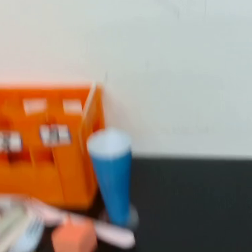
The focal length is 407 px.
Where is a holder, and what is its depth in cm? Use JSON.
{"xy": [22, 137], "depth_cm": 53.7}
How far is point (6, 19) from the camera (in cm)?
61.3
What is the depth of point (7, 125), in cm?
62.3
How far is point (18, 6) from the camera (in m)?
0.60
